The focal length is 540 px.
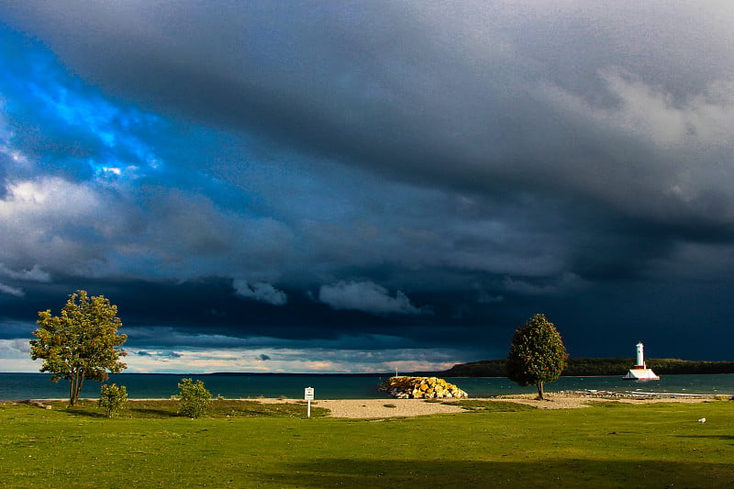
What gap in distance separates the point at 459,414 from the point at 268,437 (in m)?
30.5

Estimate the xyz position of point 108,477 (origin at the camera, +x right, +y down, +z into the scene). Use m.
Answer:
(-8.97, 8.09, 18.88)

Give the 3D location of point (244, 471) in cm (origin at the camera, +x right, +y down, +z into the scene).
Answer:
(-460, 852, 2044)

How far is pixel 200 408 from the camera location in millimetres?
53500

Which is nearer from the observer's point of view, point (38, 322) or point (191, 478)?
point (191, 478)

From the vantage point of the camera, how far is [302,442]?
30.0m

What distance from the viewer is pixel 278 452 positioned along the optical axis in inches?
1015

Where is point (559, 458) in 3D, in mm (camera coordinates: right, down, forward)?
(8066, 8970, 22812)

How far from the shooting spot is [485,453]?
25125mm

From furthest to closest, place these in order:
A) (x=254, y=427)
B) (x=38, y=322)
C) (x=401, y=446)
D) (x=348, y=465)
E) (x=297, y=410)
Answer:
1. (x=297, y=410)
2. (x=38, y=322)
3. (x=254, y=427)
4. (x=401, y=446)
5. (x=348, y=465)

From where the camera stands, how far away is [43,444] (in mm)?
27266

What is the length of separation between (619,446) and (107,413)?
42987 millimetres

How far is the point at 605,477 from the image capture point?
18.3 metres

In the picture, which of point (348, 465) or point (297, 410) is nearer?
point (348, 465)

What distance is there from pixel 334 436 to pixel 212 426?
1127 cm

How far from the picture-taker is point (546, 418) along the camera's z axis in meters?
47.8

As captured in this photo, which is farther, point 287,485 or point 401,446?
point 401,446

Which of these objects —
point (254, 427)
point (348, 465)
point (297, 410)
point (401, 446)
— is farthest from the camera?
point (297, 410)

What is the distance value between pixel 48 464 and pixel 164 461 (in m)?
4.31

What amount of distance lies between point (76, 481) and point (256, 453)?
341 inches

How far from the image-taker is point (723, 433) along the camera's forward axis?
31250 mm

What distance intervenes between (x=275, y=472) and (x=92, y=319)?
4682 centimetres

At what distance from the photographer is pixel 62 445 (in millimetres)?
27109
